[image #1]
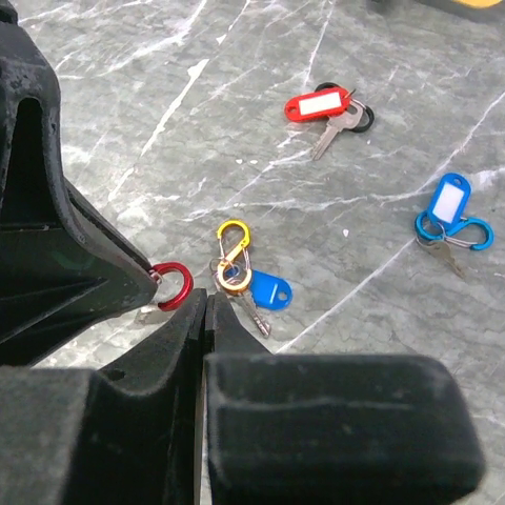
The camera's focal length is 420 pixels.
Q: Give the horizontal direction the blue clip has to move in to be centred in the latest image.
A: Left.
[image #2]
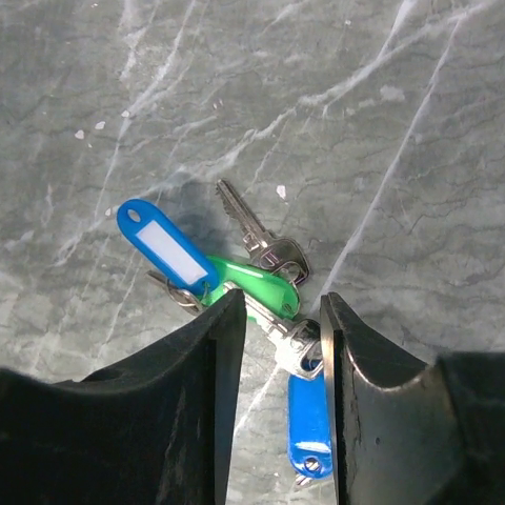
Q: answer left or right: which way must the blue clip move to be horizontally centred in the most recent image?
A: Right.
